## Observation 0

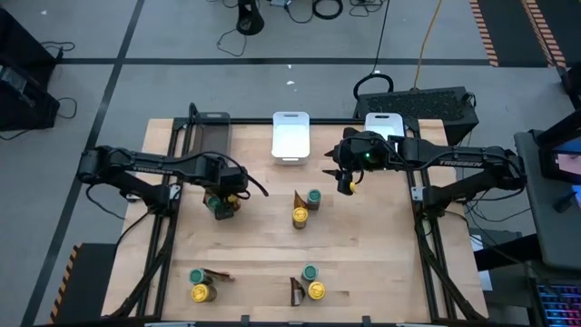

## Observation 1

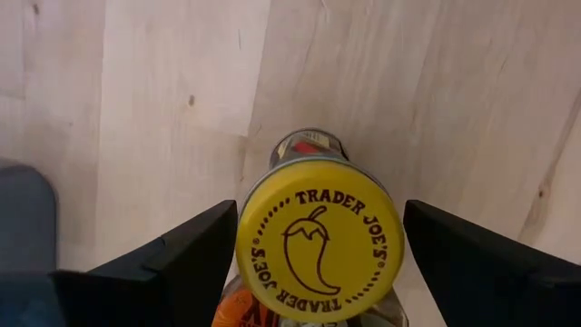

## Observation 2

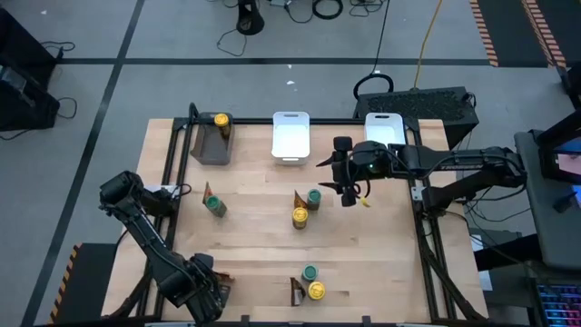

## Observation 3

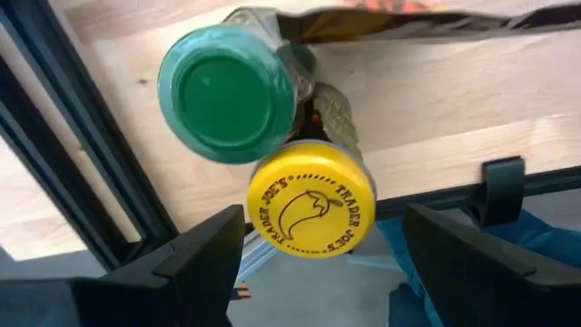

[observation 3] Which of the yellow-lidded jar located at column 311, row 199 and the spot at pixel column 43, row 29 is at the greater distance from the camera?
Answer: The spot at pixel column 43, row 29
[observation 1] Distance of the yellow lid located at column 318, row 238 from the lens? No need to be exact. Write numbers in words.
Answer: Eighty millimetres
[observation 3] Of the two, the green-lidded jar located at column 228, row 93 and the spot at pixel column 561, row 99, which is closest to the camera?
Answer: The green-lidded jar located at column 228, row 93
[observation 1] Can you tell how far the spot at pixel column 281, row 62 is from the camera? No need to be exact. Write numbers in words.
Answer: One hundred seventy-two millimetres
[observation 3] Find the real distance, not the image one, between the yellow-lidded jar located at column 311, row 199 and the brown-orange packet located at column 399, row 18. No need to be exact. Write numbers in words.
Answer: One hundred thirty-two millimetres
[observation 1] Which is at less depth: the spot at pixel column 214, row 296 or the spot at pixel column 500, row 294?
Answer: The spot at pixel column 500, row 294
